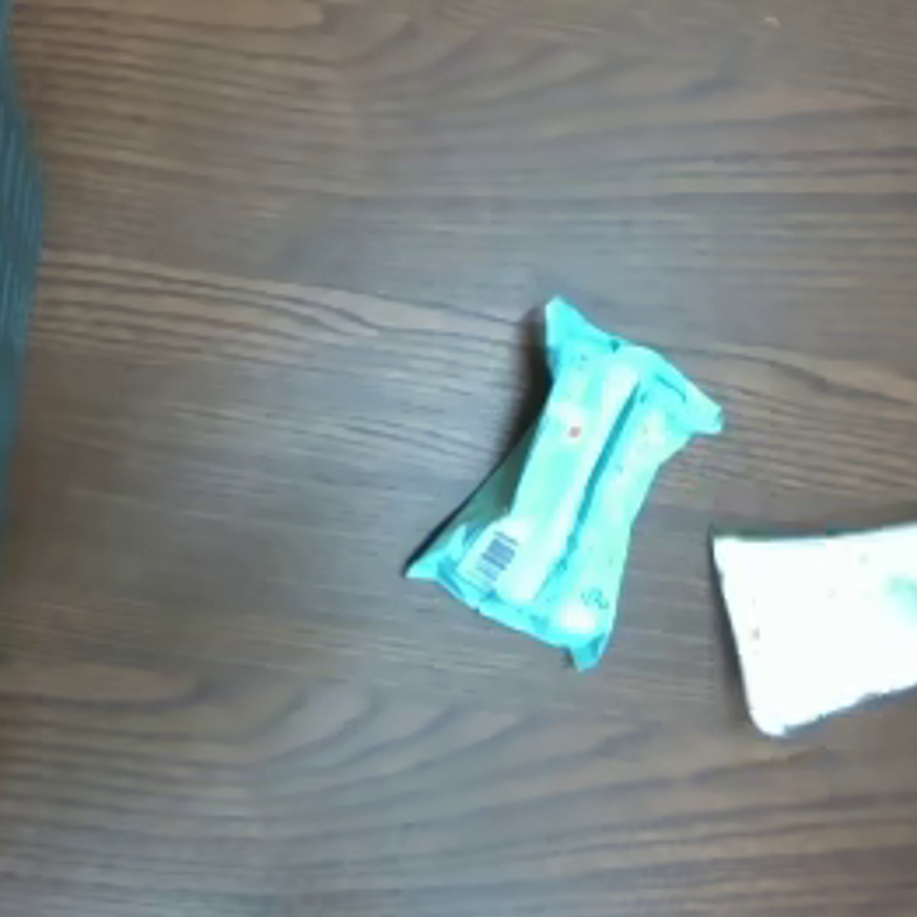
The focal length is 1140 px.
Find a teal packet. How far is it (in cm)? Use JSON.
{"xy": [530, 547], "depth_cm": 44.2}
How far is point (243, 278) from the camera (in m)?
0.473
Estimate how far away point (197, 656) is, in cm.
45.2
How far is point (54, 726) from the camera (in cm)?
44.3
